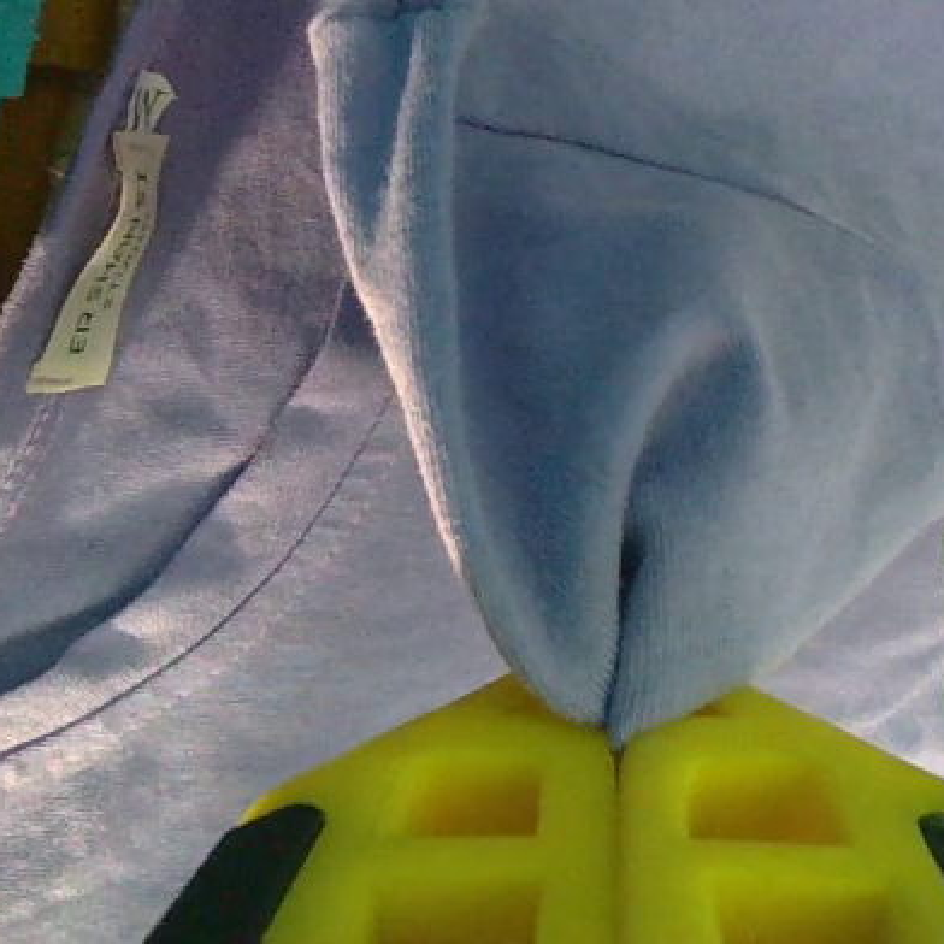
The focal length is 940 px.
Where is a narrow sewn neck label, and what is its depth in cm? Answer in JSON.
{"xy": [78, 360], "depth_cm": 14.4}
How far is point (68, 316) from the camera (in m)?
0.139
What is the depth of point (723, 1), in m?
0.179
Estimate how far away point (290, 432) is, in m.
0.159
